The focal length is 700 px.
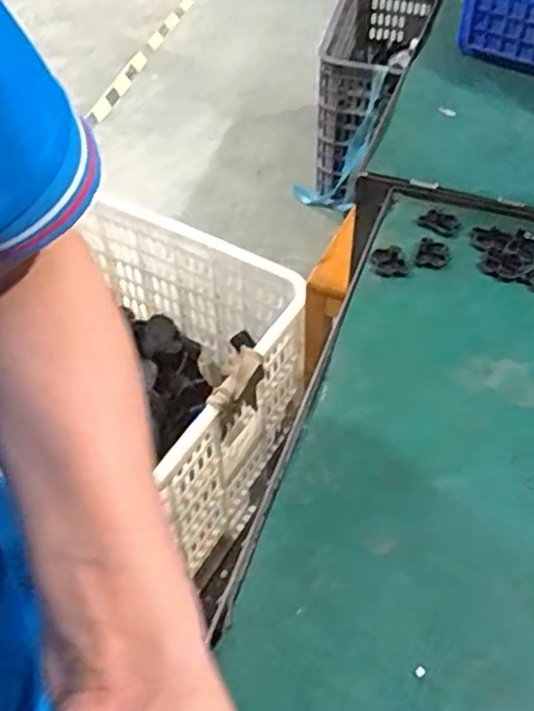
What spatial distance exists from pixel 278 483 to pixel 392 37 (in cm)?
162.6

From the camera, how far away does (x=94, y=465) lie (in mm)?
295

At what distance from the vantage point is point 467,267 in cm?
50.9

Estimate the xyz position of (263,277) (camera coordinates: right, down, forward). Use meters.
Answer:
(-0.003, -0.118, 1.058)

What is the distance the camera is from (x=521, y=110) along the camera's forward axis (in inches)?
25.79

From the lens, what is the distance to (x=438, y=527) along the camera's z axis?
0.38 metres

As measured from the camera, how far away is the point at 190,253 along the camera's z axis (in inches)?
43.44

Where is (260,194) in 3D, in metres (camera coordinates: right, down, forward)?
(-0.012, -0.409, 1.770)

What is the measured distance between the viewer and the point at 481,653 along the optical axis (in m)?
0.34

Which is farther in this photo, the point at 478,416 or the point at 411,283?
the point at 411,283

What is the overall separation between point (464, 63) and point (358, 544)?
57.5 centimetres

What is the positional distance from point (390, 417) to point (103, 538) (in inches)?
7.96

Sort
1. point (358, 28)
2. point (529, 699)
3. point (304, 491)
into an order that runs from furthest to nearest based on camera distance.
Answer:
point (358, 28) > point (304, 491) > point (529, 699)

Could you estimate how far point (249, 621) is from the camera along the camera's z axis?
35.6 cm

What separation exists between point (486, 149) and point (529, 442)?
329mm

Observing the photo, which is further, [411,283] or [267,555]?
[411,283]

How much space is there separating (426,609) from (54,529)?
0.19m

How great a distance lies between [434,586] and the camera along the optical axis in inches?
14.09

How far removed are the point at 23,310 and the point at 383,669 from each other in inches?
9.45

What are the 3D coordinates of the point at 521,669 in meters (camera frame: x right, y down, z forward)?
(0.123, 0.152, 0.330)

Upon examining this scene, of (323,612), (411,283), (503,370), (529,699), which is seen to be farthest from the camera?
(411,283)

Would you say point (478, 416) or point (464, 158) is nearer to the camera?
point (478, 416)

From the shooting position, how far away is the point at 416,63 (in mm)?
696
